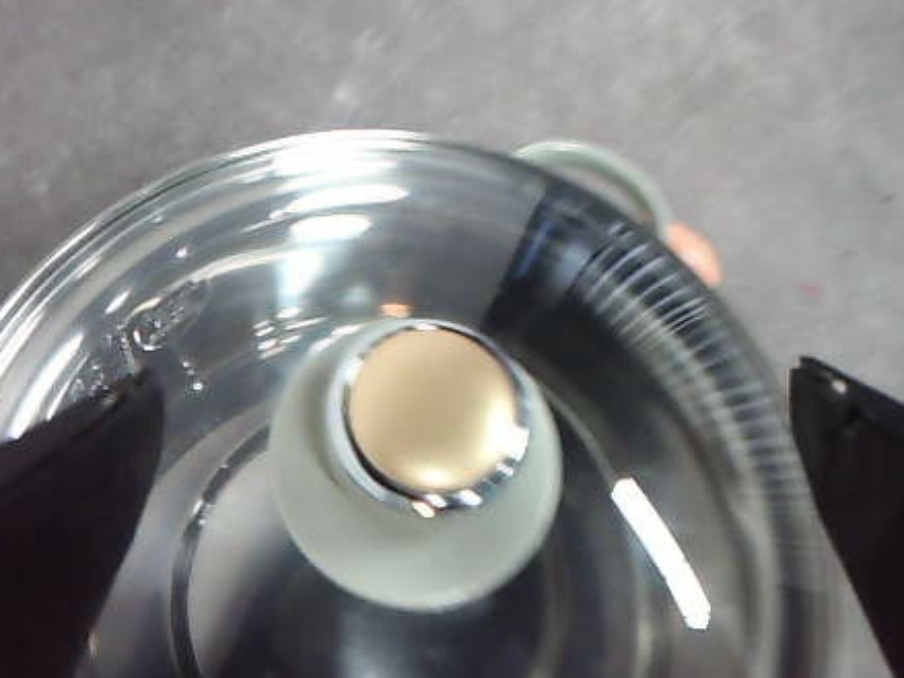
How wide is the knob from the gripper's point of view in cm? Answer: 7.1 cm.
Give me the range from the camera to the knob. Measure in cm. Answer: 20.9 cm.
